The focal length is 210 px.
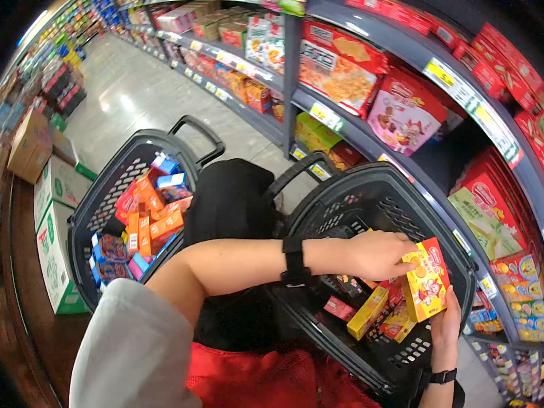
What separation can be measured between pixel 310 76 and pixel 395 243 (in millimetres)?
444

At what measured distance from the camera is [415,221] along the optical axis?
411mm

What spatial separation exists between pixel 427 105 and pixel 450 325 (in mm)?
417

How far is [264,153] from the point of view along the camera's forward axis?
881 mm

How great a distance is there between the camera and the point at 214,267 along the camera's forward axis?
0.745 feet

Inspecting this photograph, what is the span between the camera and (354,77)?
1.214 ft

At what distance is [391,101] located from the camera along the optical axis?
0.351 metres

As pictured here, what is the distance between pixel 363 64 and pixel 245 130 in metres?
0.684

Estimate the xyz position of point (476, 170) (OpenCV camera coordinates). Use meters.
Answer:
(0.487, -0.095, 0.317)

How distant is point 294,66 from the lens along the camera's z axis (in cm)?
42.3

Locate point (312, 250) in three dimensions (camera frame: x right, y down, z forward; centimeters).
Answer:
(4.6, 5.2, 23.1)

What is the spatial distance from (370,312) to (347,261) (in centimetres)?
33.3

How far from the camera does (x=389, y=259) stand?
22.9 centimetres

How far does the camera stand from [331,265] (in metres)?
0.226

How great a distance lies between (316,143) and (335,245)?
50.5 centimetres

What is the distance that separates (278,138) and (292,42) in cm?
45.0

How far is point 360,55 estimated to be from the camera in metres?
0.303

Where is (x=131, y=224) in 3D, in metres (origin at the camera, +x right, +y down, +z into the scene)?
(-0.384, 0.048, 0.473)
